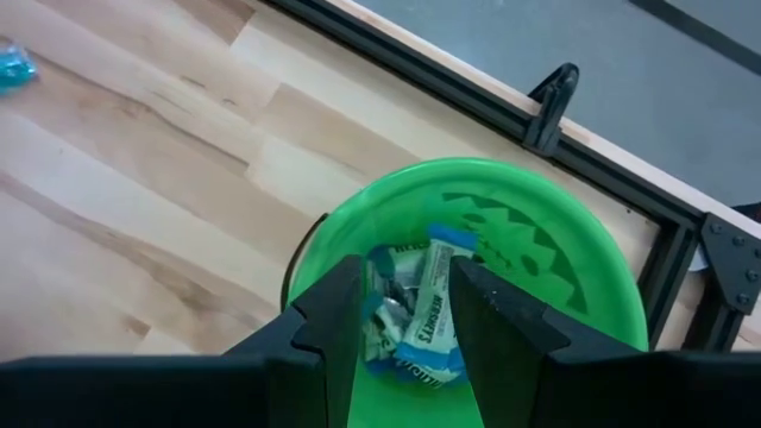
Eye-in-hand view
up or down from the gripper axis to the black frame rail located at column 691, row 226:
down
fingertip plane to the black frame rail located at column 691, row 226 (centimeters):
18.9
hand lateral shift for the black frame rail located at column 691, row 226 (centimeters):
right by 24.0
